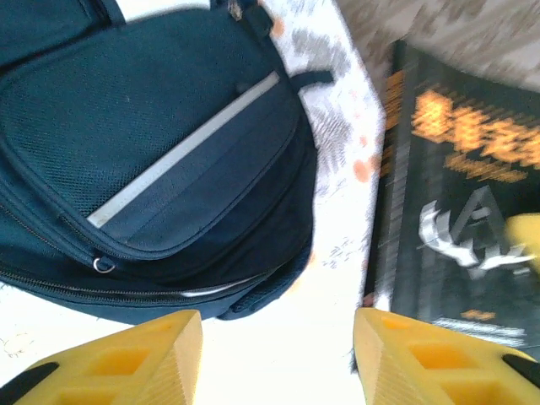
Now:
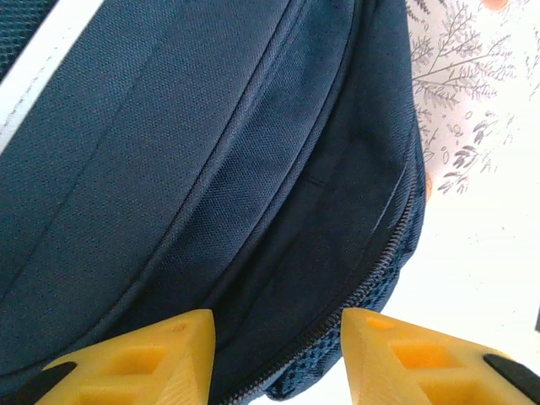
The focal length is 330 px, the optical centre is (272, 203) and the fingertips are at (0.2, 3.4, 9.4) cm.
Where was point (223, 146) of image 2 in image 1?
[238, 199]
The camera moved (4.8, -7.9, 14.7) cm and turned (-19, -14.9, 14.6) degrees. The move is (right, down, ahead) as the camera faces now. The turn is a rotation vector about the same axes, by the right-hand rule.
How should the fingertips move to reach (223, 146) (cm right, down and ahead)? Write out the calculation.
In image 1: (238, 199)
Lens distortion: small
Corrected for the turn = (238, 199) rotated by (19, 14.9, -14.6) degrees = (310, 83)
Disparity in x = 310 - 223 = 87 px
Pixels from centre = 310 - 272 = 38 px
Depth = (focal length * move right - pixels from centre * move ahead) / disparity = (330 * 4.8 - 38 * 14.7) / 87 = (1584 - 558.6) / 87 = 1025.4 / 87 = 11.8 cm
Right of the camera = (x - centre x) * depth / focal length = (223 - 272) * 11.8 / 330 = -1.8 cm
Down from the camera = (y - centre y) * depth / focal length = (146 - 203) * 11.8 / 330 = -2.0 cm
Offset = (right, down, depth) - fingertips = (-1.8, -2.0, 11.8) - (0.2, 3.4, 9.4) = (-2.0, -5.4, 2.4) cm
Between the fingers? no
